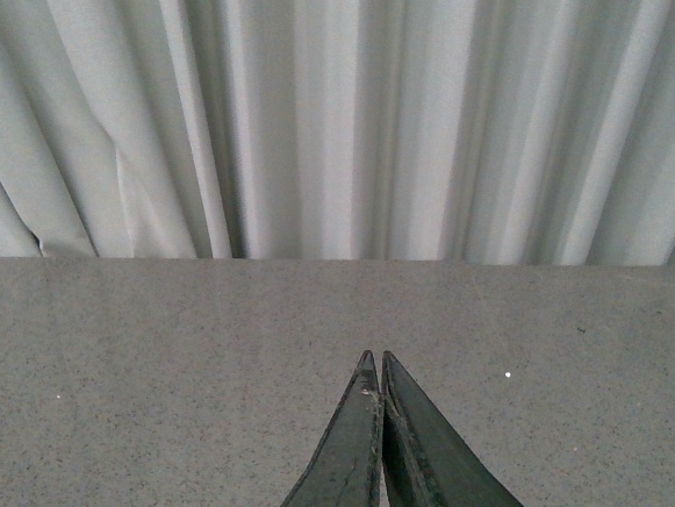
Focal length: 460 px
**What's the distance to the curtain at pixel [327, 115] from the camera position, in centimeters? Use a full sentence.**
The distance between the lens and the curtain at pixel [327, 115] is 62.0 centimeters.

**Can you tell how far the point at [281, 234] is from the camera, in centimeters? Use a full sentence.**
The distance from the camera to the point at [281, 234] is 71.3 centimeters.

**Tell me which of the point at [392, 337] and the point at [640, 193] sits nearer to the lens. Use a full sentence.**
Checking the point at [392, 337] against the point at [640, 193], the one with less depth is the point at [392, 337].

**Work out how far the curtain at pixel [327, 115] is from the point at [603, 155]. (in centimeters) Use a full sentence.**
The curtain at pixel [327, 115] and the point at [603, 155] sit about 37.0 centimeters from each other.

